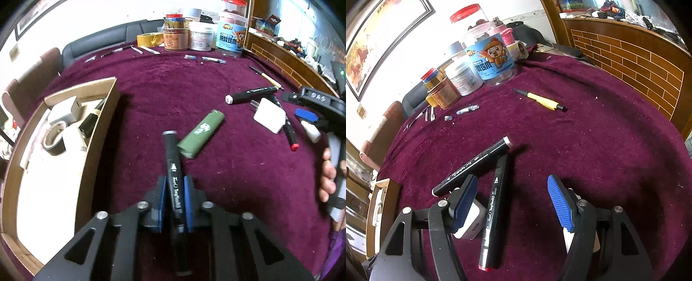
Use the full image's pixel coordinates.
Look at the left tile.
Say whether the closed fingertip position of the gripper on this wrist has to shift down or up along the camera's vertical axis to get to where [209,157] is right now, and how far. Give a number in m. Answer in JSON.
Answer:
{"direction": "up", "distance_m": 0.022}

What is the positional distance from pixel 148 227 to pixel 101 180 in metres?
0.087

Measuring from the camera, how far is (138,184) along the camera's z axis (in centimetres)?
12.5

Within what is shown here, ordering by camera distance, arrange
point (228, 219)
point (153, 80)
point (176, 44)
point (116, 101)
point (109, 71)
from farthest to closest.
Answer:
point (176, 44), point (109, 71), point (153, 80), point (116, 101), point (228, 219)

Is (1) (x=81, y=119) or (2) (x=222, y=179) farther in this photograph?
(1) (x=81, y=119)

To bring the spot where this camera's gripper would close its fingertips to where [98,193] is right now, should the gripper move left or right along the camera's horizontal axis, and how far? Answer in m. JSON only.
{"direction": "left", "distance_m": 0.079}

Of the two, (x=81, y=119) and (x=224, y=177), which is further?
(x=81, y=119)

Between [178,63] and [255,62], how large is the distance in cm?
27.3

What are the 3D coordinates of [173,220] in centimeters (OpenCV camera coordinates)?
(0.0, 5.9, 9.4)

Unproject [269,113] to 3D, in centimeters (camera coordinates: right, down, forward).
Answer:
(13.9, -4.8, 15.3)

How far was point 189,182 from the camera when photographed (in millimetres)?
104

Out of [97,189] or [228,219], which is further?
[97,189]

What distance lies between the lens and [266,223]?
0.096 m

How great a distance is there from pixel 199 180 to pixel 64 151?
0.181 meters

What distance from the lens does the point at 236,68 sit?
28.2 cm

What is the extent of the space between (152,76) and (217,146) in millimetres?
193

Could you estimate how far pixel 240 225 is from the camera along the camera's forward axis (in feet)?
0.196

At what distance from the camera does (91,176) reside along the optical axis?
0.109 m

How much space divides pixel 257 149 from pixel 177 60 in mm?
284

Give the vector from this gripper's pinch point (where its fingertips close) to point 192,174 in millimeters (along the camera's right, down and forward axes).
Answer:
(19, -6, 1)

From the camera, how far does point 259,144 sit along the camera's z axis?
15.1 centimetres

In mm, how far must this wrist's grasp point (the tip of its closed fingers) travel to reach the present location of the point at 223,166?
56

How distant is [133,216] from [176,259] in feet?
0.175

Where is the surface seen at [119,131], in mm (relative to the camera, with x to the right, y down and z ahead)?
(-71, -19, 162)

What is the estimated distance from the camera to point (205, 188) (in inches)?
4.82

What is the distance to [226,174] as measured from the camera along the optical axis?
0.130 meters

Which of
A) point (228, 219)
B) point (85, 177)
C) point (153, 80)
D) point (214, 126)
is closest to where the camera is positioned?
point (228, 219)
